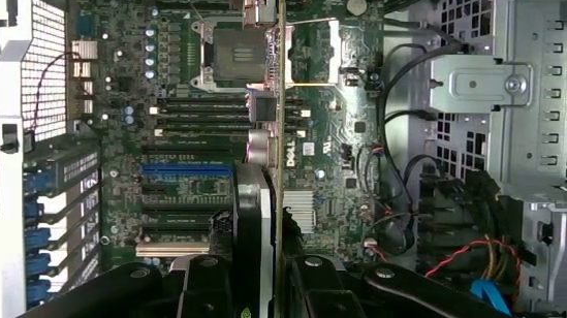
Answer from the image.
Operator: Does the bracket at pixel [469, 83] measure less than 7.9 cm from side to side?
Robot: Yes.
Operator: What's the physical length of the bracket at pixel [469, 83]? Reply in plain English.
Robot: I make the bracket at pixel [469, 83] about 8 cm.
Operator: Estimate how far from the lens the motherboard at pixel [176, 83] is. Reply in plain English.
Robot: I'd estimate 41 cm.
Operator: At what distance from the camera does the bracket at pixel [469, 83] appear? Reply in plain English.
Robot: Close to 33 cm.
